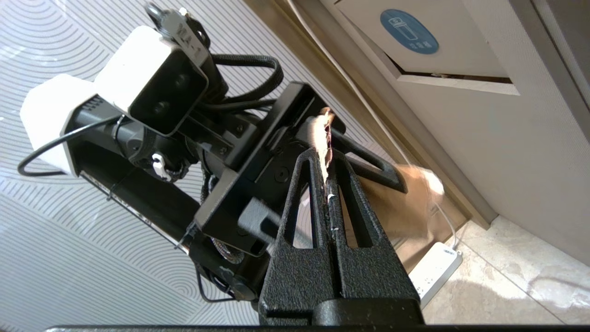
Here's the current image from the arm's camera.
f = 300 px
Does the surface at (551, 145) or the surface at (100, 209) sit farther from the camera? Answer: The surface at (100, 209)
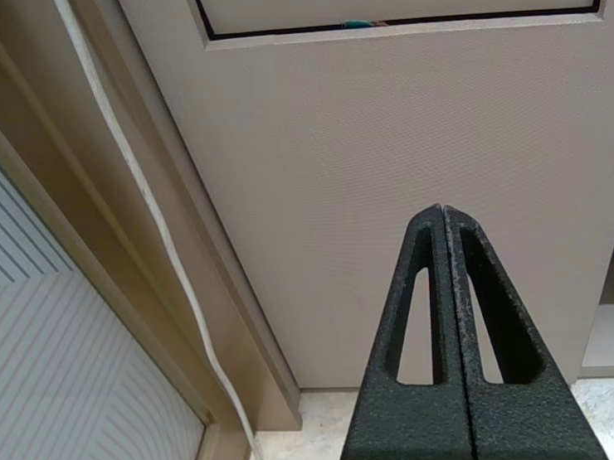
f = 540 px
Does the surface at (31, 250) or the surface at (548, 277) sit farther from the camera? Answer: The surface at (548, 277)
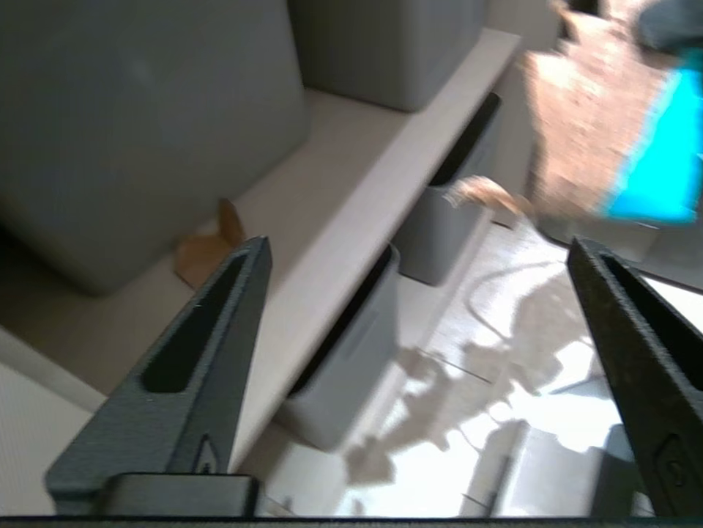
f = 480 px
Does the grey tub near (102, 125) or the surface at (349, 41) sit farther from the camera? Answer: The surface at (349, 41)
